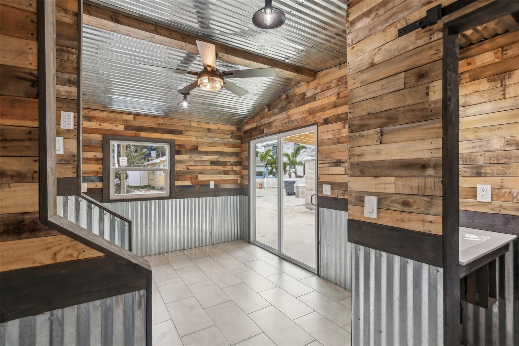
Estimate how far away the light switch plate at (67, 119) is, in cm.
190.6
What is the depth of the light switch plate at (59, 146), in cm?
187.2
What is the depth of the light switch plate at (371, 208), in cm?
178.1
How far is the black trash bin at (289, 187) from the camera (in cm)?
451.2
